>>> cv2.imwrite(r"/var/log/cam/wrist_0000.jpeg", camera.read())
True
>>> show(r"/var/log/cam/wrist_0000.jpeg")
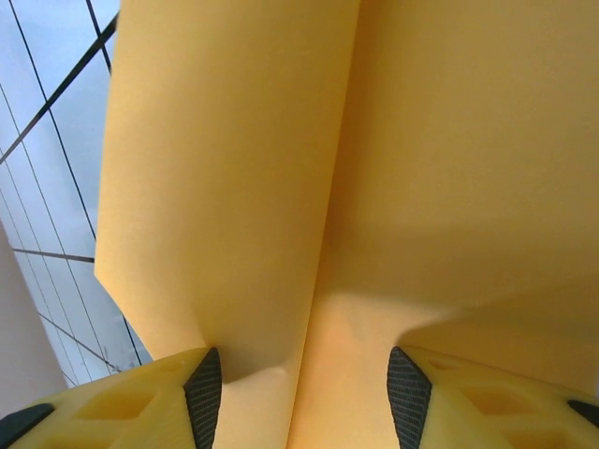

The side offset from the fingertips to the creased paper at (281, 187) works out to 0.006 m to the left.
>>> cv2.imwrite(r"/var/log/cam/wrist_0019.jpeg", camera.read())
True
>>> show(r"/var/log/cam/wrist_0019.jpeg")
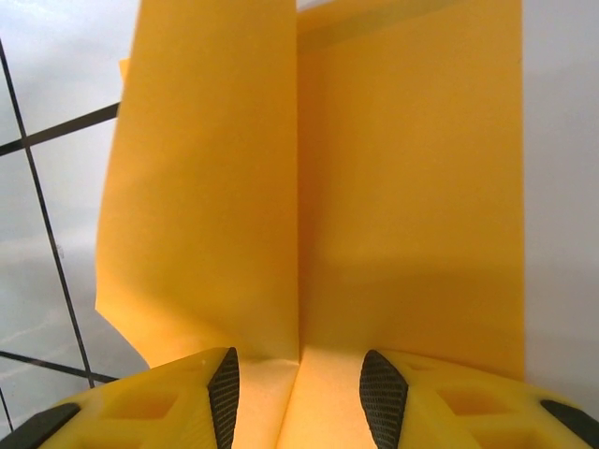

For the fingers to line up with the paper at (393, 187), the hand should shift 0.018 m to the right.
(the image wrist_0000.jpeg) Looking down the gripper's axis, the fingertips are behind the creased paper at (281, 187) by 0.015 m.
